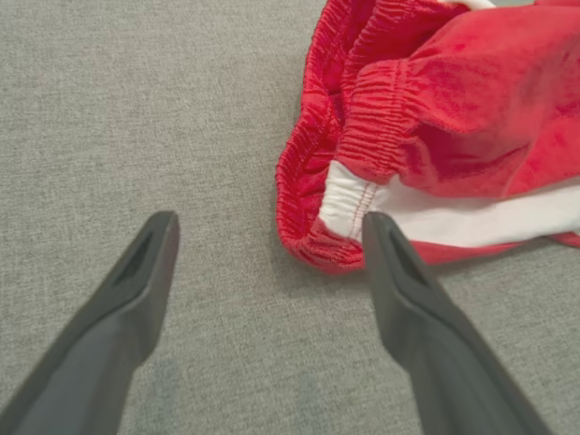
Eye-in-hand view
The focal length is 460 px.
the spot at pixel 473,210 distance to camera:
189 mm.
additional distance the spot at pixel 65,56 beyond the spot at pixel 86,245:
53 mm.
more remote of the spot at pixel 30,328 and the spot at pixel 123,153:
The spot at pixel 123,153.
